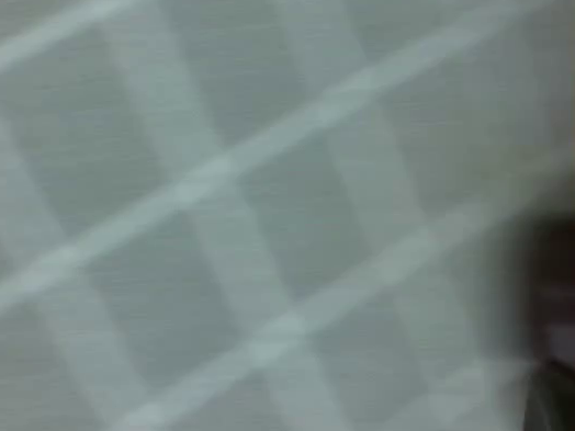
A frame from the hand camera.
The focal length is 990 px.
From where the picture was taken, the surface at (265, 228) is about 23.7 centimeters away.
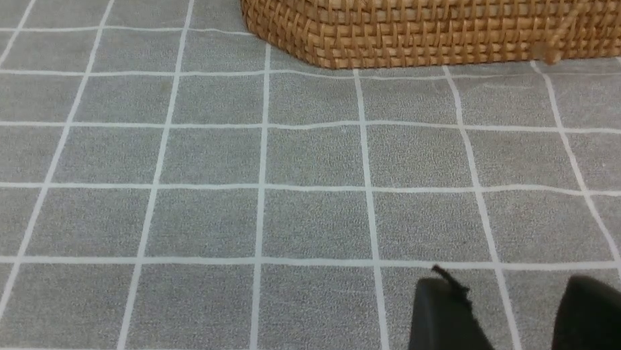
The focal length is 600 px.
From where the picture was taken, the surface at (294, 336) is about 21.8 centimeters away.
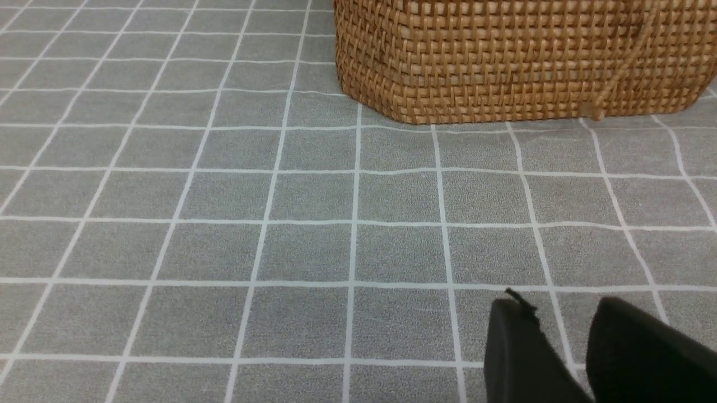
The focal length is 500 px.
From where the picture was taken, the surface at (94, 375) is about 20.9 centimeters away.
